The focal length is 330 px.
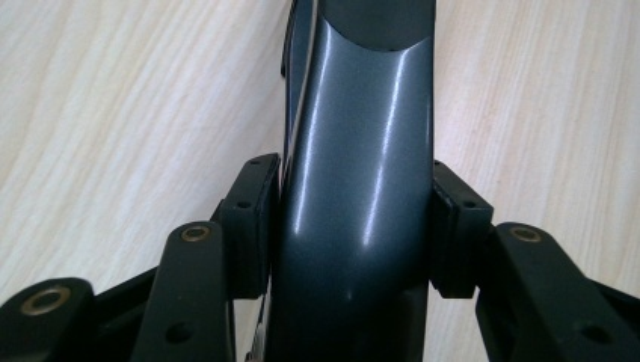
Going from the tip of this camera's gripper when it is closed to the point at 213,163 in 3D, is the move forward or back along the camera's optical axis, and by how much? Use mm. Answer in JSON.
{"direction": "forward", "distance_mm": 40}

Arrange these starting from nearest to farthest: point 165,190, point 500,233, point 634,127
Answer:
point 500,233
point 165,190
point 634,127

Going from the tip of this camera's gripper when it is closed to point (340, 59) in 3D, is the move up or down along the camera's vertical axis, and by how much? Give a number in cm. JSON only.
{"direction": "up", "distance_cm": 3.9}

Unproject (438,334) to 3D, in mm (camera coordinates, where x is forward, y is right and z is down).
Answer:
(145, 54, 69)

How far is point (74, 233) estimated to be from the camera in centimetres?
13.9

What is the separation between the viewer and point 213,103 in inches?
6.25

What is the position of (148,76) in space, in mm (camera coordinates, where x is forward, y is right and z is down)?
(158, -83, -51)

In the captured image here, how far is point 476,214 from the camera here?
7.6 cm

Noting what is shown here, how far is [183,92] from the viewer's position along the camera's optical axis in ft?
0.519

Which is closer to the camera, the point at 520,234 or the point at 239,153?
the point at 520,234

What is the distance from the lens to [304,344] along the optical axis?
8.4 centimetres

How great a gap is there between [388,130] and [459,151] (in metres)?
0.097

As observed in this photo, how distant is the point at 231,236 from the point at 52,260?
110 mm

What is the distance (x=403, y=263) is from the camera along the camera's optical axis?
0.278ft

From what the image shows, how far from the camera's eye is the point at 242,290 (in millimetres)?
81

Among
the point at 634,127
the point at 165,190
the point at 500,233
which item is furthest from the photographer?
the point at 634,127

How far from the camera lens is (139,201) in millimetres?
145

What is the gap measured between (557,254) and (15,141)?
20.2 cm

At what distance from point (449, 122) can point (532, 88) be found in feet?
0.185

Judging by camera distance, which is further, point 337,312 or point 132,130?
point 132,130

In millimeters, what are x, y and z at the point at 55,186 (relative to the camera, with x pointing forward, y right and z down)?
(142, -115, 3)

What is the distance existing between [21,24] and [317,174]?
176 millimetres

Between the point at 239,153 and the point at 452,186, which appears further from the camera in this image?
the point at 239,153

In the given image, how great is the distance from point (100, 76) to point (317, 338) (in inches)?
6.15

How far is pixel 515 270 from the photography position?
6.2 centimetres

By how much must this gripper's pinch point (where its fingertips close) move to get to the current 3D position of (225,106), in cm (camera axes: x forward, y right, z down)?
(4.7, -5.6, -4.3)

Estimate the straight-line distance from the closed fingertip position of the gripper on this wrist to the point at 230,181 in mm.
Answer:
64
